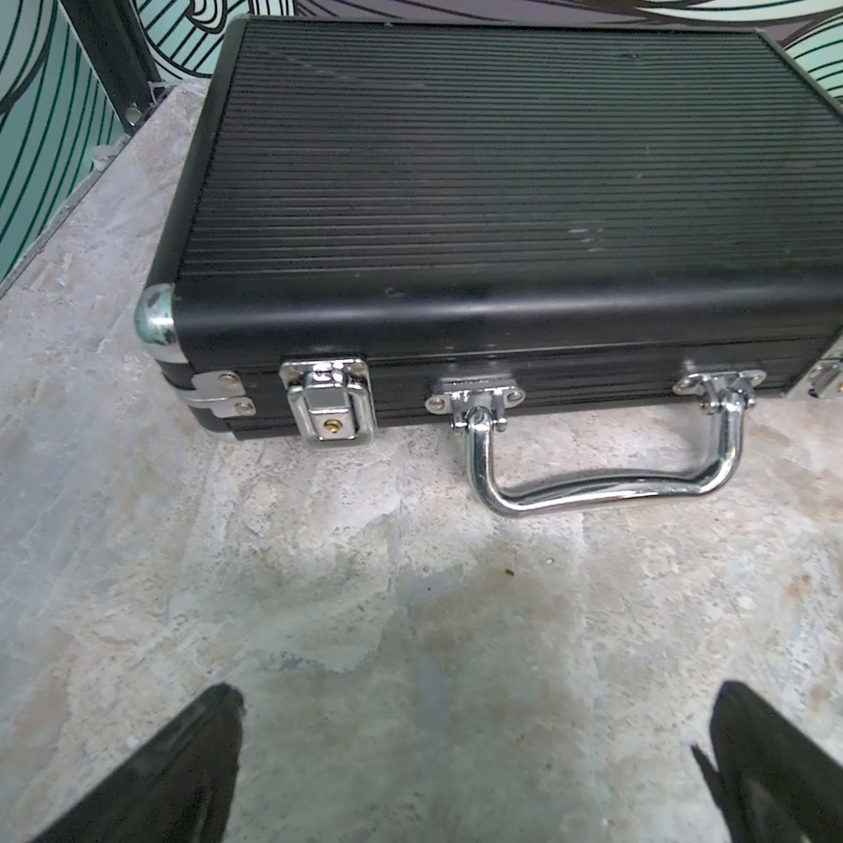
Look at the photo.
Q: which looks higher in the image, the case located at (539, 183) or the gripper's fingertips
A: the case located at (539, 183)
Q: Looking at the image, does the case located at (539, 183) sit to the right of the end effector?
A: yep
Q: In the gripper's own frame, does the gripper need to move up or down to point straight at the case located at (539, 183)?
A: up
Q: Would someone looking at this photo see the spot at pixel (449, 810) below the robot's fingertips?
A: yep
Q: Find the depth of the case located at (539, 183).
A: 0.179 m
